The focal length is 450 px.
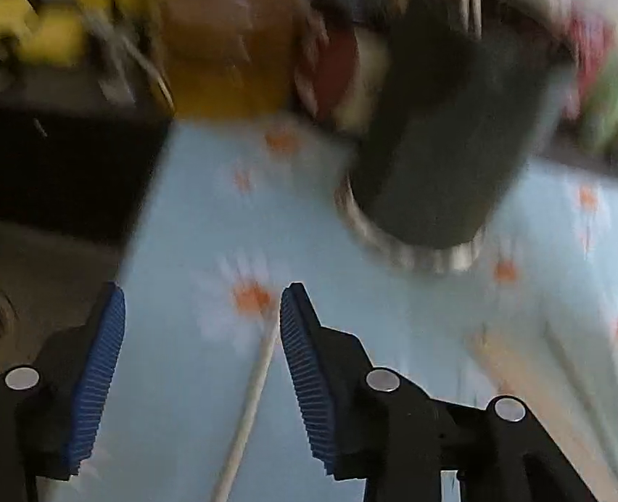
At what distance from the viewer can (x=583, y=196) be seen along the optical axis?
37.9 cm

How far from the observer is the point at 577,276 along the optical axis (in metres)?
0.32

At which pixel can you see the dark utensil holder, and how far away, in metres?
(448,132), 0.211 metres

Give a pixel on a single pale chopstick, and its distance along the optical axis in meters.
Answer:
(230, 472), 0.201 meters

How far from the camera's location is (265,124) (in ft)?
1.13

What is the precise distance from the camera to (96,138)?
1.090ft

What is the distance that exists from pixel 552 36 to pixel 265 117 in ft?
0.76

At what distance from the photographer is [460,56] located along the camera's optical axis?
181mm

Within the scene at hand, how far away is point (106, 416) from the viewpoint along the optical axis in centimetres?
19.8

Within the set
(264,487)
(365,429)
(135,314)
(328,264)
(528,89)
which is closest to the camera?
(365,429)

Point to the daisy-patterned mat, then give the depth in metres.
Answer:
(563, 291), 0.309 metres

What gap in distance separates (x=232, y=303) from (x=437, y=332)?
0.13 m

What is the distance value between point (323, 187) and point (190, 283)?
12.1 cm

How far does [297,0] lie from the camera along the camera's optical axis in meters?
0.29

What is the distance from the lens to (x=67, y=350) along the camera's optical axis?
0.08m

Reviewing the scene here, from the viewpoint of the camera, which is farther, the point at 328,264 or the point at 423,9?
the point at 328,264

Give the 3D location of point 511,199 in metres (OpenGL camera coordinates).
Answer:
(0.175, 0.036, -0.353)

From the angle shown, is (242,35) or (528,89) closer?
(528,89)

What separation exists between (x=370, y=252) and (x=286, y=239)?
56 mm

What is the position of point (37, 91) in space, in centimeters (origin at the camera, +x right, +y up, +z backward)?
(-23.4, 13.7, -31.9)
